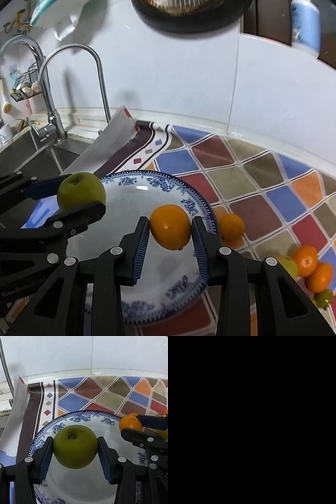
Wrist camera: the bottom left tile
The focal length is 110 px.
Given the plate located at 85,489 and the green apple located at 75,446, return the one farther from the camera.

The plate.

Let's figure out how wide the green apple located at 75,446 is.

Roughly 4.5 cm.

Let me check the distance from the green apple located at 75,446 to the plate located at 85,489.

Roughly 9.2 cm.

